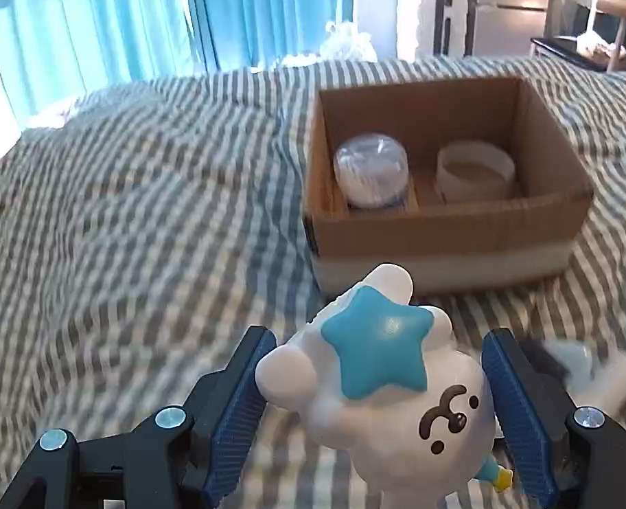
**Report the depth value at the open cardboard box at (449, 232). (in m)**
0.281

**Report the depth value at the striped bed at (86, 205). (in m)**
0.401

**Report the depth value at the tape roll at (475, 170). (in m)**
0.437

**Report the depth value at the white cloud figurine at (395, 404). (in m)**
0.091

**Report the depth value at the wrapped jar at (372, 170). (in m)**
0.341

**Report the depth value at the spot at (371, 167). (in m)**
0.343

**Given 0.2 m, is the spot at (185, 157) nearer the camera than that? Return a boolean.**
False

